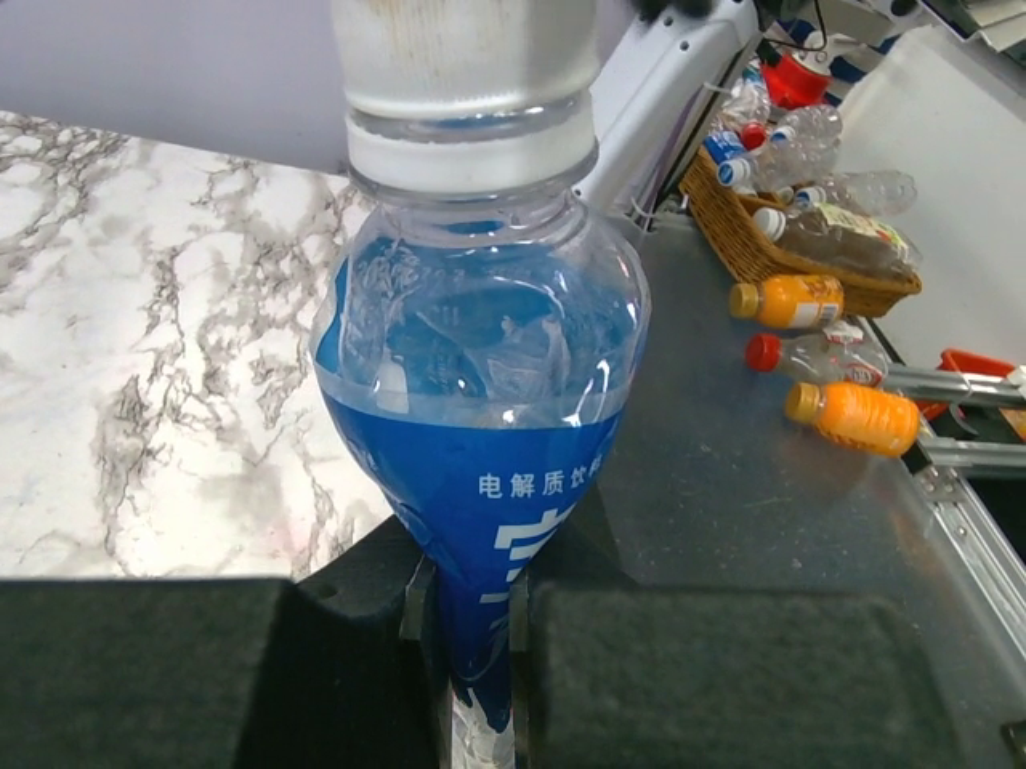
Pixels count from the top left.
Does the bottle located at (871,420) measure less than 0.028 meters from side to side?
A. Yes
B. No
B

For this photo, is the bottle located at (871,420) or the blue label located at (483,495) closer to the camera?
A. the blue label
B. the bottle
A

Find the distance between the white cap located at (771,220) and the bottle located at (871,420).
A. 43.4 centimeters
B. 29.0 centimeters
B

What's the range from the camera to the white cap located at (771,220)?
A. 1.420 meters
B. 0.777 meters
B

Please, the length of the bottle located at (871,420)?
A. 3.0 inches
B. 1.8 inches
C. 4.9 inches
C

